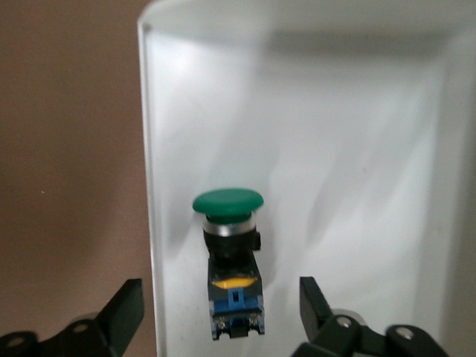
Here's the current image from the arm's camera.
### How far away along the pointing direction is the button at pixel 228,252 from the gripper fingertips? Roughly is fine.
Around 5 centimeters forward.

